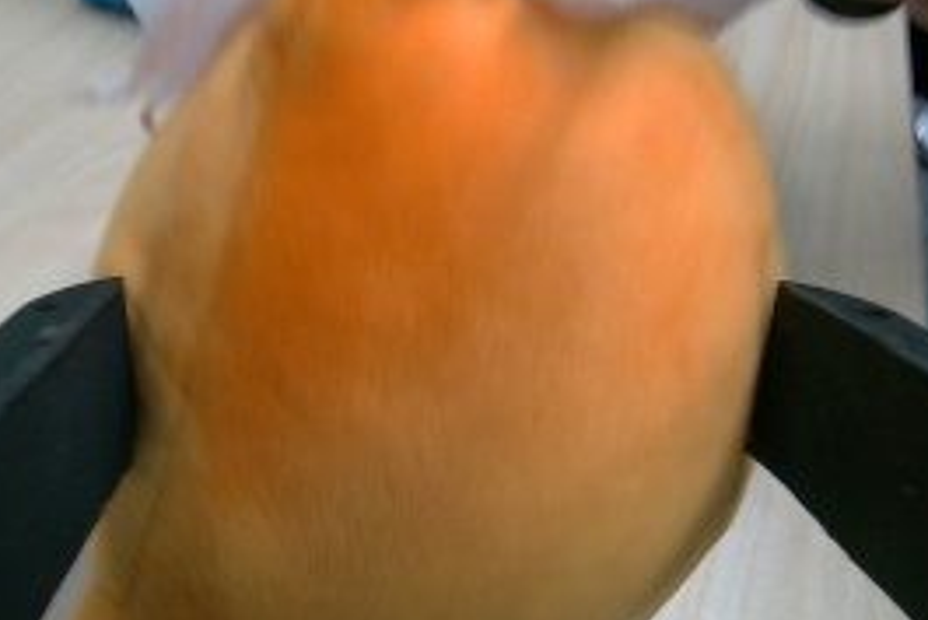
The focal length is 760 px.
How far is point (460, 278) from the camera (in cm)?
7.4
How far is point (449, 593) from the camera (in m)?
0.076
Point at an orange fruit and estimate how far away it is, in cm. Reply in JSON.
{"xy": [425, 334], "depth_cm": 7.3}
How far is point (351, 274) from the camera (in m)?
0.073
